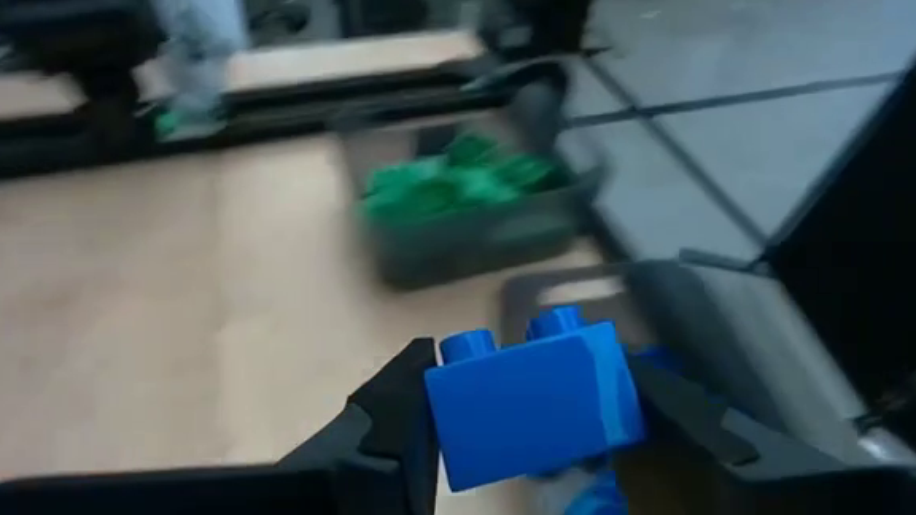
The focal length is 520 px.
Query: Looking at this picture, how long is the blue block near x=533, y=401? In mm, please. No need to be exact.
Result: 31 millimetres
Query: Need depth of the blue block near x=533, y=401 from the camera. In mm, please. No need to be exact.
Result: 78 millimetres
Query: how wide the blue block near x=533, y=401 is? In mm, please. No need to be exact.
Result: 20 millimetres
